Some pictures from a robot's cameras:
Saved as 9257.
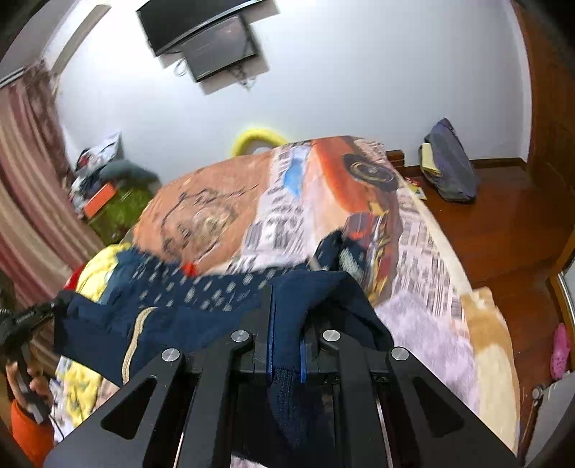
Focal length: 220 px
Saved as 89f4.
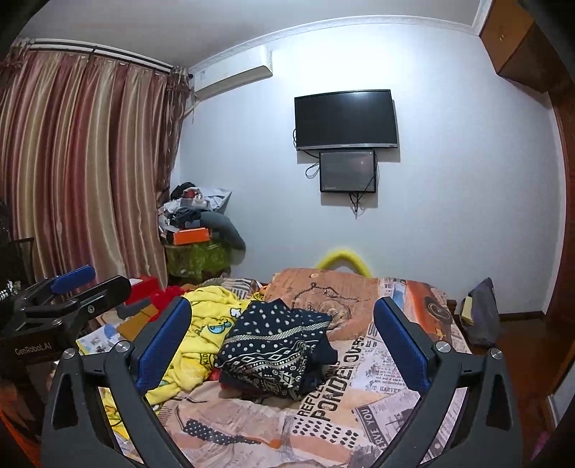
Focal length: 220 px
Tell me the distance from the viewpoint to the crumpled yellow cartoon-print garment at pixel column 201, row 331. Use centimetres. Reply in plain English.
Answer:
Measured from the camera, the crumpled yellow cartoon-print garment at pixel column 201, row 331 is 63 centimetres away.
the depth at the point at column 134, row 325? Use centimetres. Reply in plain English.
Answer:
In camera coordinates, the point at column 134, row 325 has a depth of 70 centimetres.
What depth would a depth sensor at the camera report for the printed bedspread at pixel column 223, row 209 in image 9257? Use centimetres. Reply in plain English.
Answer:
From the lens, the printed bedspread at pixel column 223, row 209 in image 9257 is about 57 centimetres away.
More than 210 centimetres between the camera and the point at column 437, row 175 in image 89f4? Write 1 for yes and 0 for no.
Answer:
0
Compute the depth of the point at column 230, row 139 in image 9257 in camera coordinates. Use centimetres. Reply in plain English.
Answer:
As far as I can tell, the point at column 230, row 139 in image 9257 is 129 centimetres from the camera.
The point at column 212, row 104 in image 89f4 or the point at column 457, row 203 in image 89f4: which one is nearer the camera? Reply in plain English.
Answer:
Comparing the point at column 212, row 104 in image 89f4 with the point at column 457, row 203 in image 89f4, the nearer to the camera is the point at column 457, row 203 in image 89f4.
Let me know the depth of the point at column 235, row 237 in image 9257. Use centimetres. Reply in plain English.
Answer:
The camera sees the point at column 235, row 237 in image 9257 at a depth of 46 centimetres.
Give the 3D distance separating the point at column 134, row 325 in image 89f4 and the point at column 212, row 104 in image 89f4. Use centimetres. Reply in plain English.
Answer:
Straight-line distance, the point at column 134, row 325 in image 89f4 to the point at column 212, row 104 in image 89f4: 203 centimetres.
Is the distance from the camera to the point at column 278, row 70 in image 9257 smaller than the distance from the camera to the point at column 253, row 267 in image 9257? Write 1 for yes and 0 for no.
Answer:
0
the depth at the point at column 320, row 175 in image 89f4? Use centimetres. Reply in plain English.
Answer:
The point at column 320, row 175 in image 89f4 appears at a camera distance of 149 centimetres.
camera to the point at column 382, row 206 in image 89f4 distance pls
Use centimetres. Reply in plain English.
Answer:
The camera is separated from the point at column 382, row 206 in image 89f4 by 141 centimetres.
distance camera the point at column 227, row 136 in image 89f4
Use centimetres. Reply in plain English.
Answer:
The point at column 227, row 136 in image 89f4 is at a depth of 184 centimetres.
